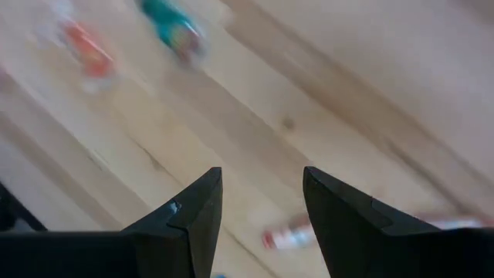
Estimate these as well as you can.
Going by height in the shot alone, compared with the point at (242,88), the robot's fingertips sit lower.
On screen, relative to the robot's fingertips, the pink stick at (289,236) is lower.
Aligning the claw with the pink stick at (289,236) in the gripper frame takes 2cm right and 8cm down.
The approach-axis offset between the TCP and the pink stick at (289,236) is 5cm.
